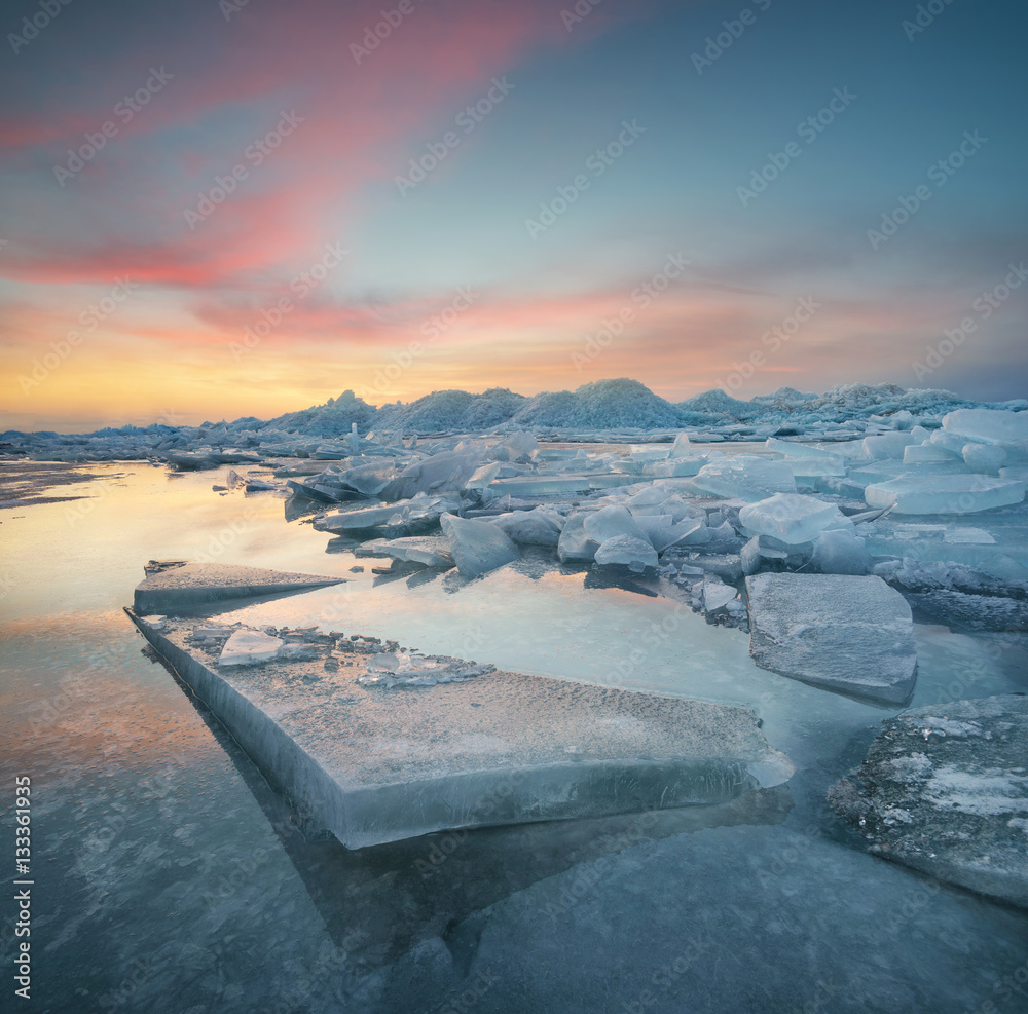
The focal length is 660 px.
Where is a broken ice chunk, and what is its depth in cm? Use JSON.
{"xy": [835, 632], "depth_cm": 296.4}
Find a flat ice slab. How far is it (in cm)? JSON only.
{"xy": [463, 740], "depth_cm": 209.6}
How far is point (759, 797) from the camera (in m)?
2.057
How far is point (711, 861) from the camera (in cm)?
183.2
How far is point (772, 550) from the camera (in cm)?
415.5
